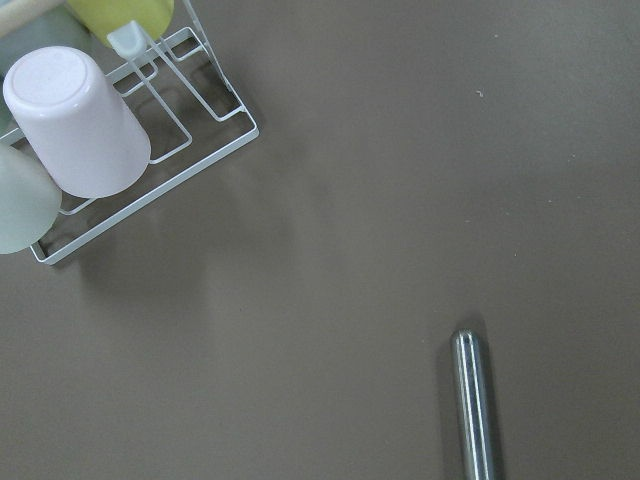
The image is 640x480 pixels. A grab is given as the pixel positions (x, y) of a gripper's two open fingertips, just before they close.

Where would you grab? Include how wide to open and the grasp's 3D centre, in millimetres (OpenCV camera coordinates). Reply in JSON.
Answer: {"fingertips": [[149, 182], [168, 203]], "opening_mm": 28, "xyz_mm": [-147, -45, 424]}

